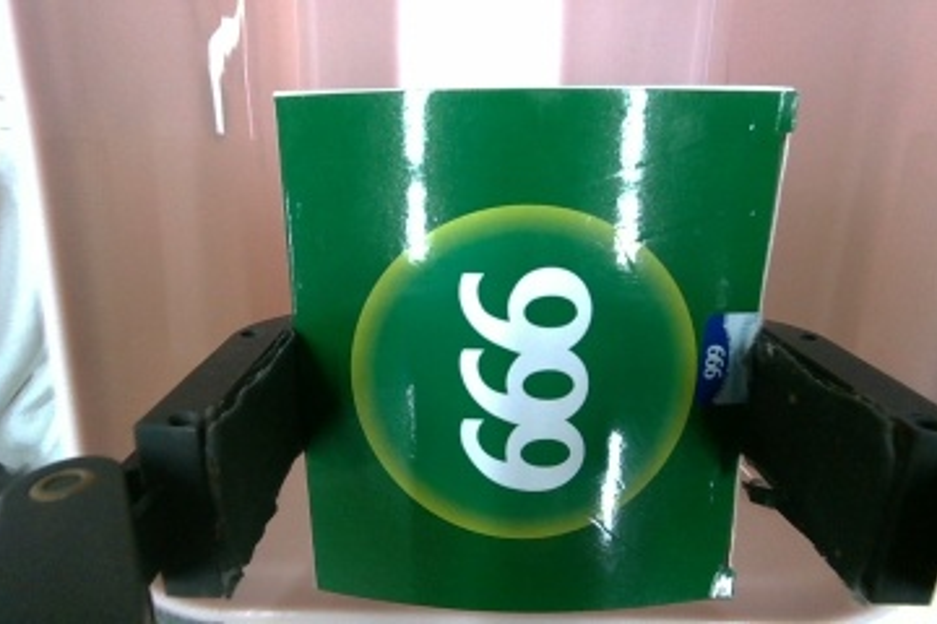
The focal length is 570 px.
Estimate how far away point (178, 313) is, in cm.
22.0
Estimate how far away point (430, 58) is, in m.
0.197
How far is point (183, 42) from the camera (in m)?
0.197
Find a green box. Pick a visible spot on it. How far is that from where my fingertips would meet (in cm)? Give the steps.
Where the fingertips would meet: pixel (512, 344), depth ≈ 11.2 cm
Green box: pixel (532, 224), depth ≈ 7.9 cm
Ahead = object depth − fingertip depth = 7.9 − 11.2 = -3.3 cm
Right of the fingertips ≈ 0.0 cm
Down from the fingertips ≈ -1.9 cm
Straight-line distance = √(ahead² + right² + down²) = √((-3.3)² + 0.0² + (-1.9)²) = 3.8 cm
